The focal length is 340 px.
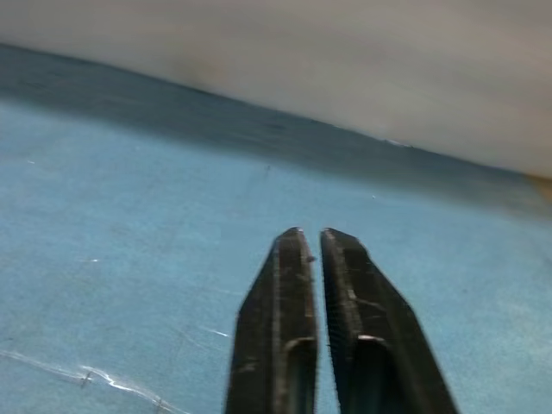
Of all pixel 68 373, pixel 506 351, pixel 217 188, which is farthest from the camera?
pixel 217 188

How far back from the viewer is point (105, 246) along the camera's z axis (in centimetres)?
23.1

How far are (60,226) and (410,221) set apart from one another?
12.09 inches

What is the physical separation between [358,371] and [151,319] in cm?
15.7

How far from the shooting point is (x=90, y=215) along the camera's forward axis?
25.2cm

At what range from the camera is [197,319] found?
0.198 m

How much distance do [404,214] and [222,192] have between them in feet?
0.613

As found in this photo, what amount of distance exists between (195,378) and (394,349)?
5.52 inches

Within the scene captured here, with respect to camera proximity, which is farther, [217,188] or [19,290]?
[217,188]

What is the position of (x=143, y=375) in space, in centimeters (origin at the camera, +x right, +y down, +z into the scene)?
(-6.2, 8.2, 16.6)

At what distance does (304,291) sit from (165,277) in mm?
168

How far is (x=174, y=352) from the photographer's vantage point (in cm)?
17.9

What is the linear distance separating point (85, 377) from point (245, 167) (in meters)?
0.245

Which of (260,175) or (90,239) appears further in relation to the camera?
(260,175)

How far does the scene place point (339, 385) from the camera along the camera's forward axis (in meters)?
0.069

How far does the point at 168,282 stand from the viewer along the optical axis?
0.216 meters

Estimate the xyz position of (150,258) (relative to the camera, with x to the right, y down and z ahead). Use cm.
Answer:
(-8.1, 3.4, 23.0)

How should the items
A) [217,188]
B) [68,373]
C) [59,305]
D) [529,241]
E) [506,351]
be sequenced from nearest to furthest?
[68,373] → [59,305] → [506,351] → [217,188] → [529,241]

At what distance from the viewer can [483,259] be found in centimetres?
31.5

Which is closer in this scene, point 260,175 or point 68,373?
point 68,373

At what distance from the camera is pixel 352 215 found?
330mm

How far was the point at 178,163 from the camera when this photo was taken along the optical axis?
1.118 feet

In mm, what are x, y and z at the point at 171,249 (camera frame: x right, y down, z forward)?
(-70, 29, 240)
